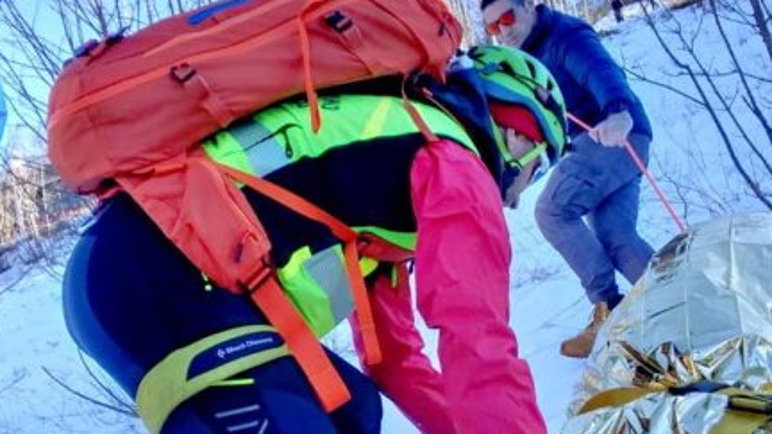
**In this picture, how far from the camera is the orange backpack, in m? A rough figure will do.**
1.3 metres

